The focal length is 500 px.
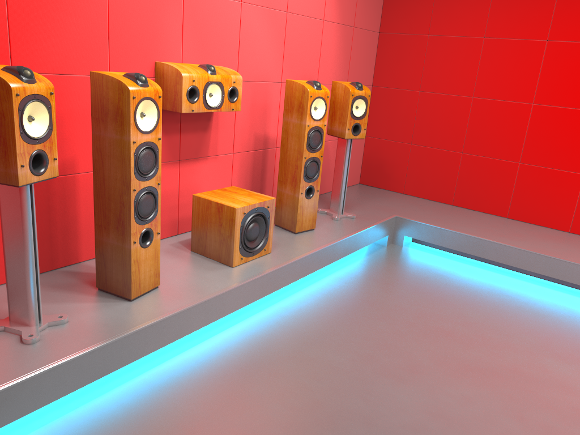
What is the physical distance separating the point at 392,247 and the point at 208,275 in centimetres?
196

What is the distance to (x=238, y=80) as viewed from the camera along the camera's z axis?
3.10 metres

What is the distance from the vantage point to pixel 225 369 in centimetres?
237

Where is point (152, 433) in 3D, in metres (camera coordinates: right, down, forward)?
(-0.53, 0.83, 1.93)

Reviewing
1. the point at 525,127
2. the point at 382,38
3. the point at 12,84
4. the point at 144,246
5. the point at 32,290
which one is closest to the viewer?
the point at 12,84

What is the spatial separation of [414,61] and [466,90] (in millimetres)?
566

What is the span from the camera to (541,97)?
13.6ft

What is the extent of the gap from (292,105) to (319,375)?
1.81 m

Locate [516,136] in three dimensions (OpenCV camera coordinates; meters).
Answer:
(1.94, -0.70, 4.30)

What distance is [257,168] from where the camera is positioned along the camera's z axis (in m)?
3.84

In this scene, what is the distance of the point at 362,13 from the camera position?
4.52 m

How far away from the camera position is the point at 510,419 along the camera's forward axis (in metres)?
2.20

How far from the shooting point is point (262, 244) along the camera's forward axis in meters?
3.05

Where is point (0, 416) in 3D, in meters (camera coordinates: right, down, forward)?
(-1.00, 0.69, 1.74)

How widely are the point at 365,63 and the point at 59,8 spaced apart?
307 cm

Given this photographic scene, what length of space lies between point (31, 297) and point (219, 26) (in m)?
2.00

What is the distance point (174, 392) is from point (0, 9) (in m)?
1.80

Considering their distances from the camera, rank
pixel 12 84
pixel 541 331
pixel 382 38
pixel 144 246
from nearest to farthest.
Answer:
pixel 12 84 → pixel 144 246 → pixel 541 331 → pixel 382 38

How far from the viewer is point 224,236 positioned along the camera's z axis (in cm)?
288

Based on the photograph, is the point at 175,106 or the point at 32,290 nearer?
the point at 32,290

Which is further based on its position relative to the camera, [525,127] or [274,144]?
[525,127]

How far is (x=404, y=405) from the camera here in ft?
7.30
